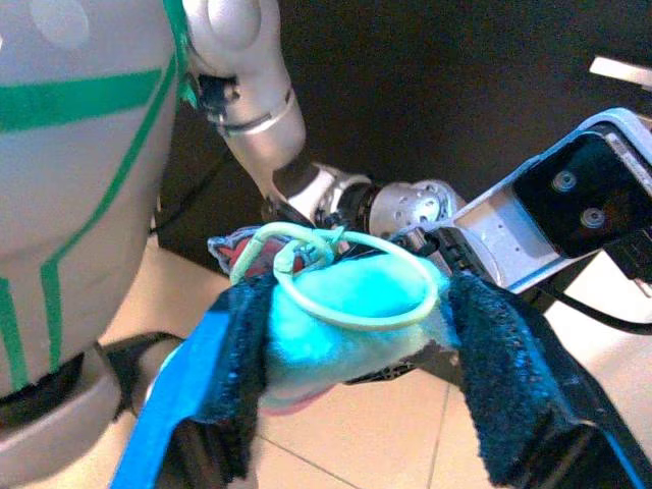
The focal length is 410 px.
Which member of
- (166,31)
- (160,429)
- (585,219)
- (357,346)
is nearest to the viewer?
(160,429)

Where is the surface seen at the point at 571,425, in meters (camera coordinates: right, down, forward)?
(0.039, 0.030, 0.066)

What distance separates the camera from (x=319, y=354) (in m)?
0.090

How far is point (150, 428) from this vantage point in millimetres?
67

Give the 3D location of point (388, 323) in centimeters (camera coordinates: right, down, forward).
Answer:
(1.4, 1.9, 9.2)

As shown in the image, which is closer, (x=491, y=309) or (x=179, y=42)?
(x=491, y=309)

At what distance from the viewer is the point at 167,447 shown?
6.4 centimetres

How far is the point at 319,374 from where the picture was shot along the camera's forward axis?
0.300 feet

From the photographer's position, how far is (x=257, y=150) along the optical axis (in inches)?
12.28

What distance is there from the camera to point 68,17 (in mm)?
155

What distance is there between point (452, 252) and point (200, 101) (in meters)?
0.207

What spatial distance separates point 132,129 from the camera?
0.660ft

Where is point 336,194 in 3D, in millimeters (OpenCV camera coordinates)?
(8, -35, 324)

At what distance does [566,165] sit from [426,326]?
0.286 ft

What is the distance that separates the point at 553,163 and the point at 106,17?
184 millimetres

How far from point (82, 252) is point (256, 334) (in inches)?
7.28

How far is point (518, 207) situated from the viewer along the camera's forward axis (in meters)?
0.164

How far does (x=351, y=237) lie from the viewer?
117 millimetres

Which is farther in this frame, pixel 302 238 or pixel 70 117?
pixel 70 117

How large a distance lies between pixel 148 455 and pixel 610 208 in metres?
0.148

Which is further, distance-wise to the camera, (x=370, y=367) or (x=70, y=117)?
(x=70, y=117)

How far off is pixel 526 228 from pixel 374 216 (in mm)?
143

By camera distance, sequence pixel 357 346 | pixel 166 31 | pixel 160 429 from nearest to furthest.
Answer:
pixel 160 429 → pixel 357 346 → pixel 166 31
